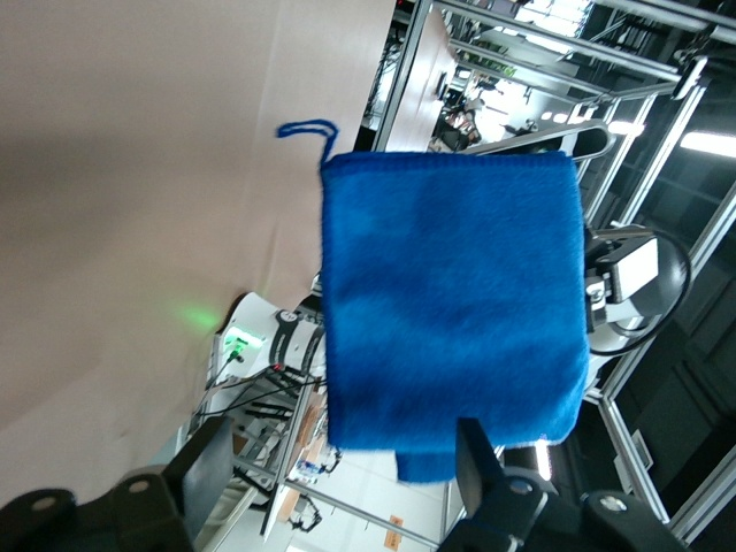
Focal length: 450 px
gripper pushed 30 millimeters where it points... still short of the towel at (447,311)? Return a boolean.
false
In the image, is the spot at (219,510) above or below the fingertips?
below
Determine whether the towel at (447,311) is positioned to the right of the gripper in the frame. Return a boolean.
true
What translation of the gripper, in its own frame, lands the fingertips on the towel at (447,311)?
right 40 millimeters, up 50 millimeters, forward 13 millimeters
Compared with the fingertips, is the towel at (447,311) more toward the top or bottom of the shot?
top
